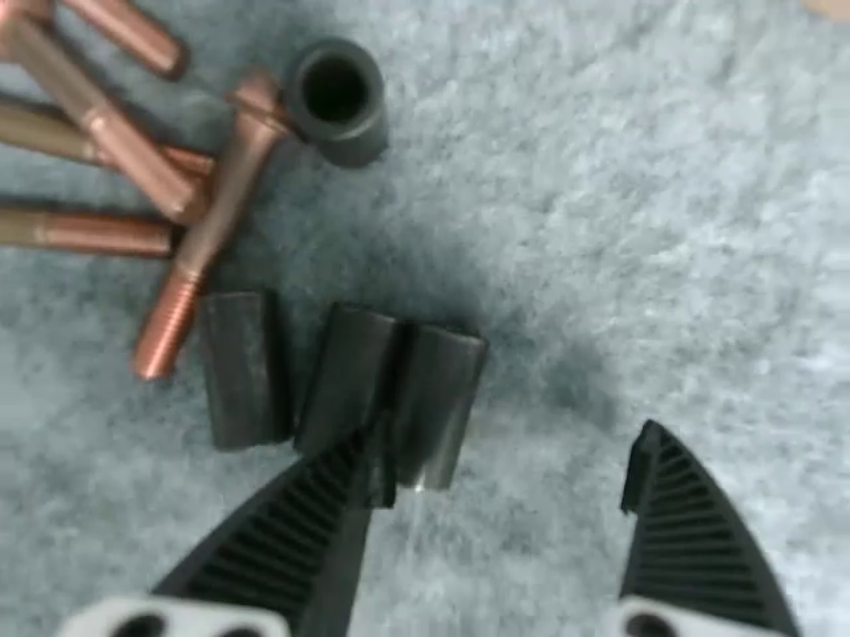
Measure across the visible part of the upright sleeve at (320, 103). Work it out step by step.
Physical size ≈ 1.8 cm
Edge pixels: (284, 107), (384, 98)
Size in the image = sqrt((384 - 284)^2 + (107 - 98)^2) = 100 px
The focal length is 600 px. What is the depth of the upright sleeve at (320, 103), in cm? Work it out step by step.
Depth = focal length * physical size / size in the image = 600 * 1.8 / 100 = 10.8 cm
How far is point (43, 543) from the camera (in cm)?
14.9
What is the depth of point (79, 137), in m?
0.139
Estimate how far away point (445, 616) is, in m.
0.140
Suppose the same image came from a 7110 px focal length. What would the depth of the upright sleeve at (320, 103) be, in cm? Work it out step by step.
Depth = focal length * physical size / size in the image = 7110 * 1.8 / 100 = 128.0 cm
